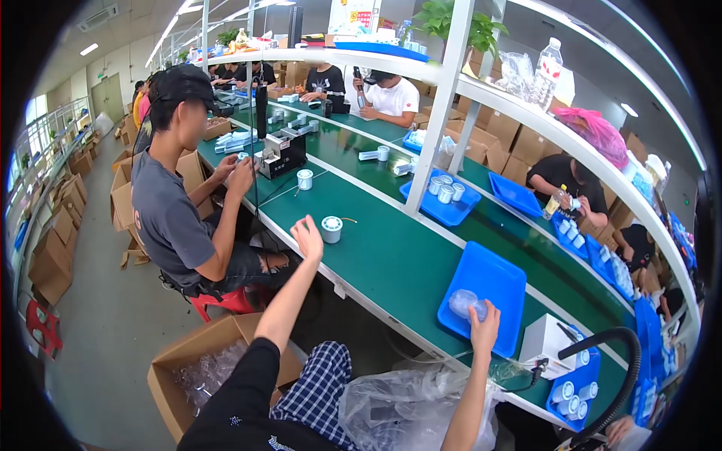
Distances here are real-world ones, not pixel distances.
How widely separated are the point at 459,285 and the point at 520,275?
0.874 feet

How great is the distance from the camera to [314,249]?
1.774 ft

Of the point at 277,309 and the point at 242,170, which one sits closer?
the point at 277,309

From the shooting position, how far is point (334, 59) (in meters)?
0.70

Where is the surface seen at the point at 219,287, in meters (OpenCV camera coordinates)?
(-0.529, 0.217, 0.733)

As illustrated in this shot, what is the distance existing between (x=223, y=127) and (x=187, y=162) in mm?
514

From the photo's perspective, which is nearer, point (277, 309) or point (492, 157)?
point (277, 309)

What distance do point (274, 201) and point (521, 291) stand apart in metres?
0.88

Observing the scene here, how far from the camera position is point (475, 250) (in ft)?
2.28

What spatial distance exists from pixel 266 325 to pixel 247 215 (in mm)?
1165

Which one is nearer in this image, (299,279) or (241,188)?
(299,279)

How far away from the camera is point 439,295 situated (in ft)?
1.92

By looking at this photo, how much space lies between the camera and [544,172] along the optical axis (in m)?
1.09

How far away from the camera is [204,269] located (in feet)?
1.84

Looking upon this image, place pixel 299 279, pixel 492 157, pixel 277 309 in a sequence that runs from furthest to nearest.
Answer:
1. pixel 492 157
2. pixel 299 279
3. pixel 277 309

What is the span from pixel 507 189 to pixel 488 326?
83.1 cm

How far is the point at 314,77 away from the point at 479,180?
1869mm

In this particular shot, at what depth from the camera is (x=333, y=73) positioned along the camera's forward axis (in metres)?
1.83

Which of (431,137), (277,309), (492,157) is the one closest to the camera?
(277,309)

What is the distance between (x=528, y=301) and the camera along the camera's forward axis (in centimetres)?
55.4

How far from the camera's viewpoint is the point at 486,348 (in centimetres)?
41.8

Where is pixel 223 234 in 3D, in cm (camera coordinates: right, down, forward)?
(-40.7, 1.3, 60.1)

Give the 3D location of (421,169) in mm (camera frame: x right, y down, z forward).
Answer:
(185, -184, 670)
